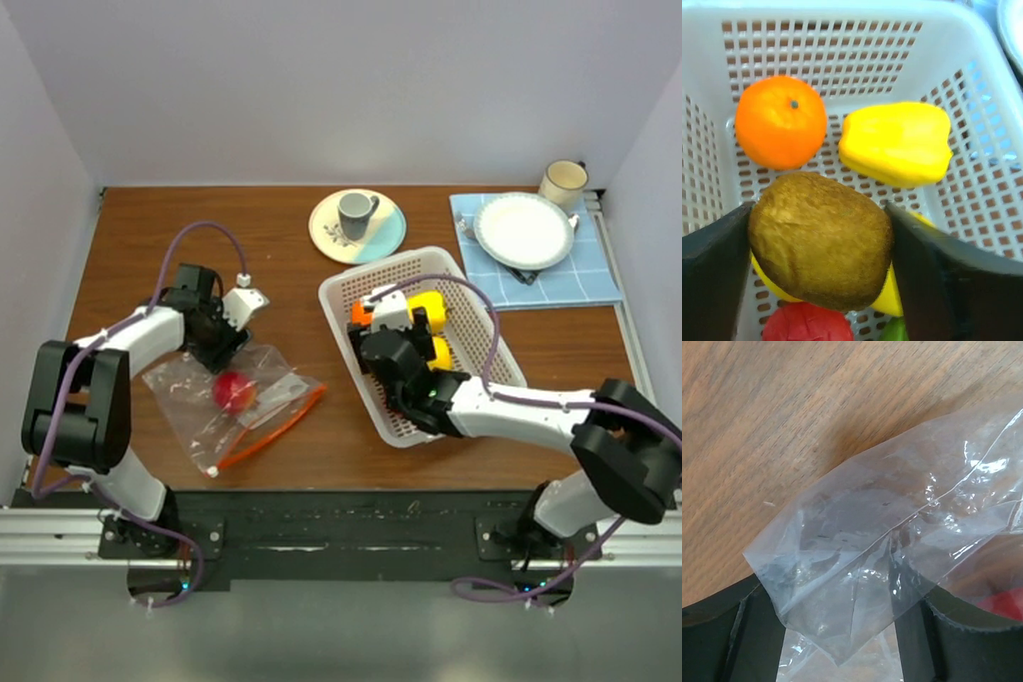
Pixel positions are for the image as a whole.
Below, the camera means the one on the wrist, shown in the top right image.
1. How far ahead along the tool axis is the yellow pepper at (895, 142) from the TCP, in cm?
8.5 cm.
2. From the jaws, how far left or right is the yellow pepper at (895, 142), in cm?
Right by 6.2 cm.
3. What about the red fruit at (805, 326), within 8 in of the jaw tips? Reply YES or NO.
YES.
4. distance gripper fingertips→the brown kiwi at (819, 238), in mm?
43 mm.
